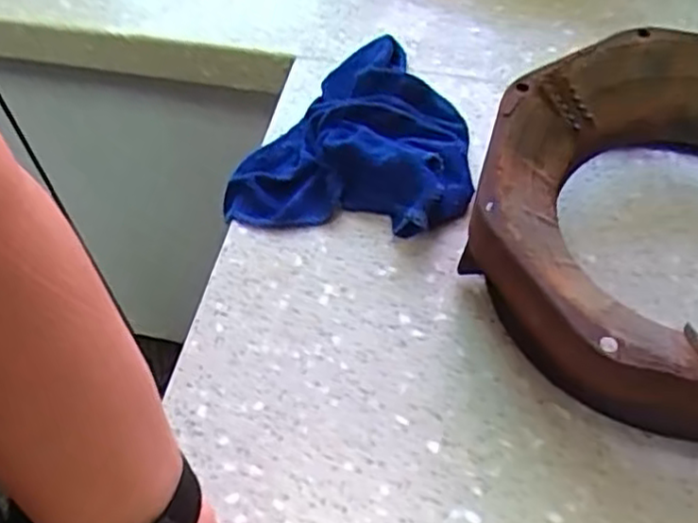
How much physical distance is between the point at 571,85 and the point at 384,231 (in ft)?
0.465

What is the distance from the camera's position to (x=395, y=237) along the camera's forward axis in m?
0.465

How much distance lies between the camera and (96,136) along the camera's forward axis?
2.603ft

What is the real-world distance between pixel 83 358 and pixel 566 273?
23.9cm

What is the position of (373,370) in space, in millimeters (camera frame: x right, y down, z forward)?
(14, 63, 421)

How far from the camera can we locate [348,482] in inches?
15.23

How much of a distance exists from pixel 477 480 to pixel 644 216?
0.208 m

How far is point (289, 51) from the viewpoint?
55.8 cm

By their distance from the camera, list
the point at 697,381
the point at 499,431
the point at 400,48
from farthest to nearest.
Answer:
the point at 400,48, the point at 499,431, the point at 697,381

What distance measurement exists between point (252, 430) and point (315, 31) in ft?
1.035

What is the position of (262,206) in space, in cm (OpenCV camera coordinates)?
(-5.7, -3.6, 47.8)

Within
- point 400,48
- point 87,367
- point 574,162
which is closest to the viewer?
point 87,367

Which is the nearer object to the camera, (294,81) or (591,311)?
(591,311)

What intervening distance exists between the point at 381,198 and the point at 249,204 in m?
0.088

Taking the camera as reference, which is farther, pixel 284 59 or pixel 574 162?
pixel 284 59

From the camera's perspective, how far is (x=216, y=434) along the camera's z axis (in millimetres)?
404

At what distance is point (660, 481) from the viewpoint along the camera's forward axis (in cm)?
38.2

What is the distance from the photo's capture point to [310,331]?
43.5 centimetres

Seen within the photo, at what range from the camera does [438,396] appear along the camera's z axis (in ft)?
1.342

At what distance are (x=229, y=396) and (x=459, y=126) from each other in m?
0.235

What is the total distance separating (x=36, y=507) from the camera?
273mm

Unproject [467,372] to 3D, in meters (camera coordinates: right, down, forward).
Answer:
(0.067, 0.063, 0.417)
